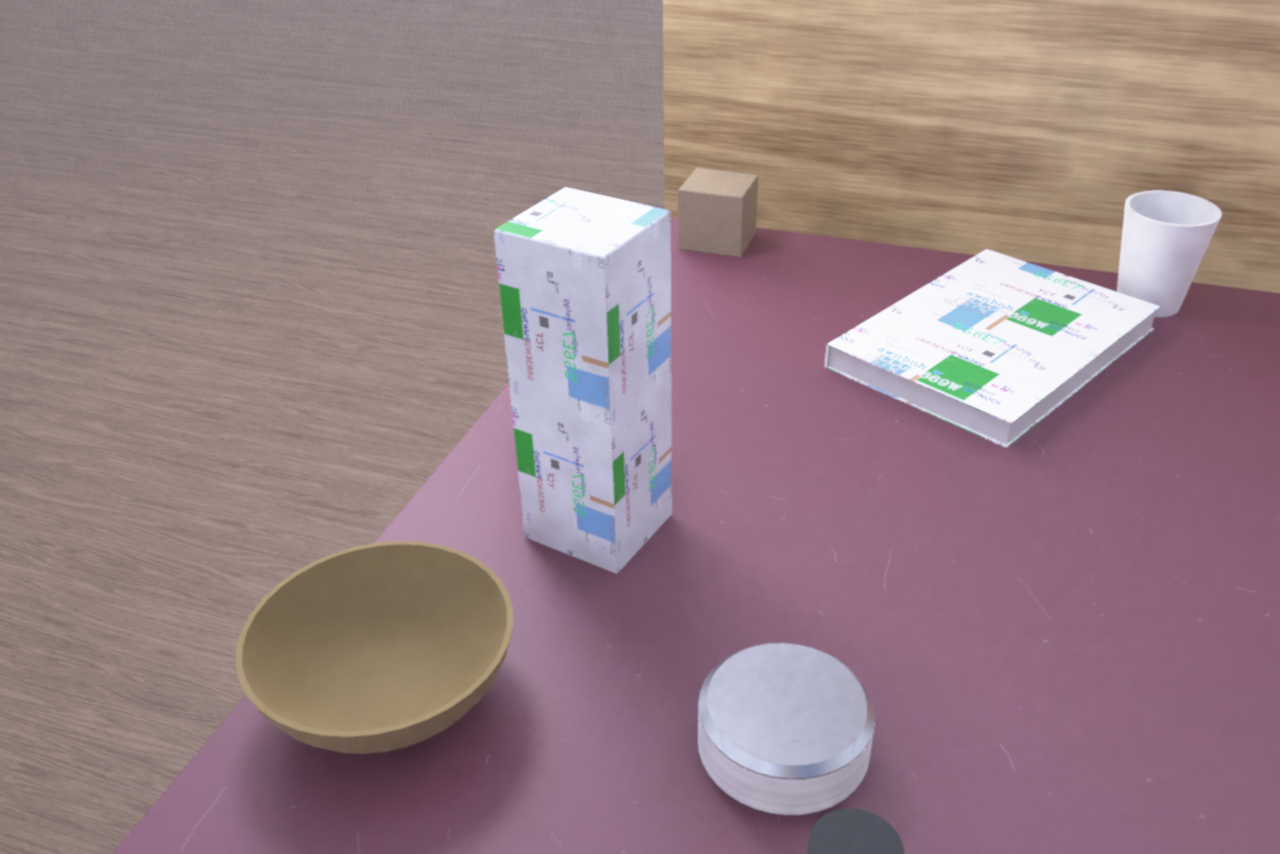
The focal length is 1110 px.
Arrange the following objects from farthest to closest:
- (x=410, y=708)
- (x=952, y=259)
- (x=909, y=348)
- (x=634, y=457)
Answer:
(x=952, y=259) → (x=909, y=348) → (x=634, y=457) → (x=410, y=708)

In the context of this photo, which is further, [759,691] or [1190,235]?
[1190,235]

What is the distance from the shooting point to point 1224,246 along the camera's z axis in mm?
1015

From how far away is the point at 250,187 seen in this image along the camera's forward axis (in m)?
3.031

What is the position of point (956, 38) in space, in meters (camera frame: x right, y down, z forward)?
(0.283, -0.347, 0.996)

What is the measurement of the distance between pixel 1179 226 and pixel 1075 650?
1.357ft

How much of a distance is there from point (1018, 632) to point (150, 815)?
460 millimetres

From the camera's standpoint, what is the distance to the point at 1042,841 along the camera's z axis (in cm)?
51.2

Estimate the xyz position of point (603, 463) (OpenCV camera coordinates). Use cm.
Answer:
(-2.0, 2.0, 62.6)

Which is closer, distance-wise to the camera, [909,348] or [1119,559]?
[1119,559]

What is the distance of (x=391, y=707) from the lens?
0.581m

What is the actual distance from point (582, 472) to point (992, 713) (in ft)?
0.837

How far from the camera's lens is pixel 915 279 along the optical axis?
98.0 centimetres

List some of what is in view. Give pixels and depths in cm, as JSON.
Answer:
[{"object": "cup", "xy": [1163, 246], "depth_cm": 87.5}, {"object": "box", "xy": [589, 371], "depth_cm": 59.5}]

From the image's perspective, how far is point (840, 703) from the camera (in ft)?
1.761

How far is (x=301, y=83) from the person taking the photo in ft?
12.454

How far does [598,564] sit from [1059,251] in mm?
634

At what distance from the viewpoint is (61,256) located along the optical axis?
2.691 m
